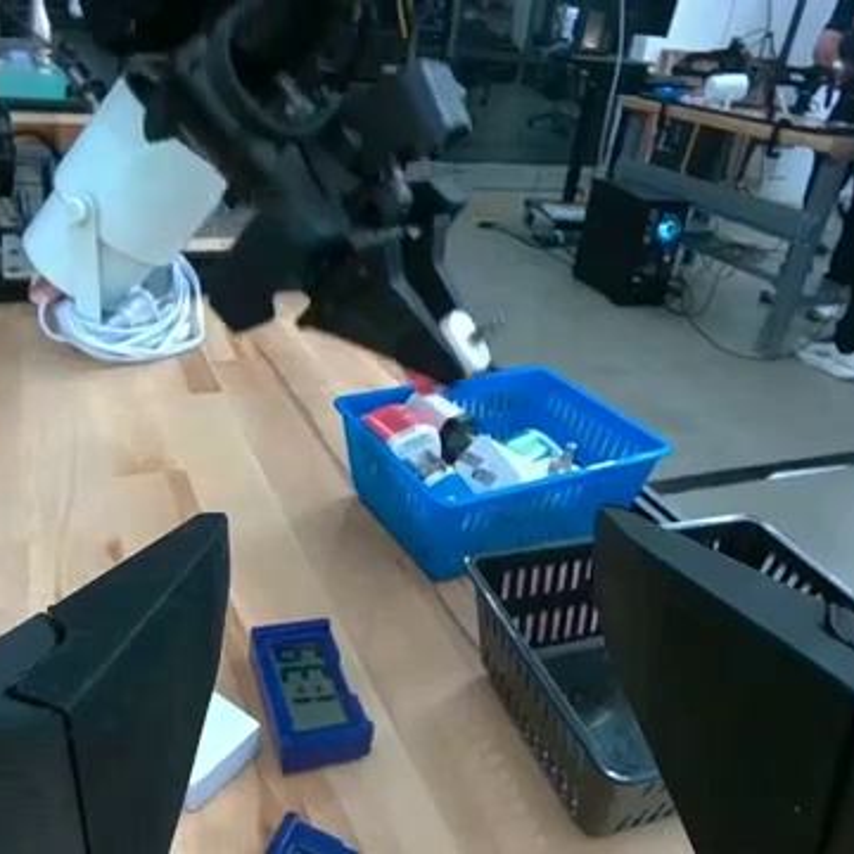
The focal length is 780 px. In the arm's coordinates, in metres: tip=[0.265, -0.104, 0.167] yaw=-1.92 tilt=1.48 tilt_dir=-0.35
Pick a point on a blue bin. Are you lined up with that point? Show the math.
Blue bin: at (530, 513)
Going straight down, the gripper lands: below the image
Error right in the image: about 0.082 m
Error up in the image: about 0.234 m
Image right, in the arm's axes = (cos(yaw), sin(yaw)) = (cos(-1.92), sin(-1.92)) = (-0.342, -0.940)
Image up, in the arm's axes = (-sin(yaw), cos(yaw)) = (0.940, -0.342)
Move = error right * image right + error up * image up = 0.082 * (-0.342, -0.940) + 0.234 * (0.940, -0.342) = (0.192, -0.157) m
Goal = tip + move = (0.265, -0.104) + (0.192, -0.157) = (0.457, -0.261) m
Distance to move = sqrt(0.192^2 + (-0.157)^2) = 0.248 m
Lined up (within 0.02 m)? 0.248 >= 0.02, so no
